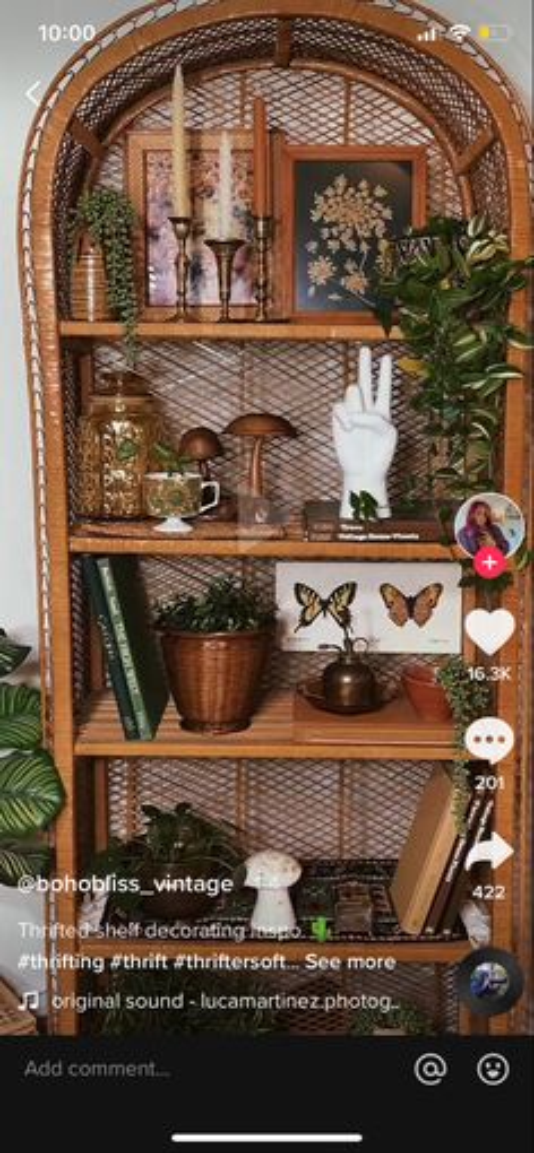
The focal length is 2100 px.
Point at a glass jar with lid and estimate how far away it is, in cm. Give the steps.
Pixel: (116, 446)
Edges: (107, 516), (127, 369)
Apparent size = √((127 − 107)² + (516 − 369)²) = 148 px
Actual size ≈ 23.0 cm
Distance from the camera = focal length × actual size ÷ apparent size = 2100 × 23.0 ÷ 148 = 326.4 cm
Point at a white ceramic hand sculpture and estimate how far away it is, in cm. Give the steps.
Pixel: (365, 435)
Edges: (349, 516), (369, 349)
Apparent size = √((369 − 349)² + (516 − 349)²) = 168 px
Actual size ≈ 25.5 cm
Distance from the camera = focal length × actual size ÷ apparent size = 2100 × 25.5 ÷ 168 = 318.8 cm
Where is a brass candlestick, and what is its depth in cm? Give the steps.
Pixel: (261, 265)
Edges: (261, 218), (261, 319)
Apparent size = 319 − 218 = 101 px
Actual size ≈ 15.2 cm
Distance from the camera = focal length × actual size ÷ apparent size = 2100 × 15.2 ÷ 101 = 316.0 cm
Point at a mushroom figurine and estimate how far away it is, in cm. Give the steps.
Pixel: (272, 889)
Edges: (270, 848), (274, 932)
Apparent size = √((274 − 270)² + (932 − 848)²) = 84 px
Actual size ≈ 12.9 cm
Distance from the camera = focal length × actual size ÷ apparent size = 2100 × 12.9 ÷ 84 = 322.5 cm
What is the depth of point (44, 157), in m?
3.03
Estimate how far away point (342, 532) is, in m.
3.16
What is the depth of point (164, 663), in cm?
329.4
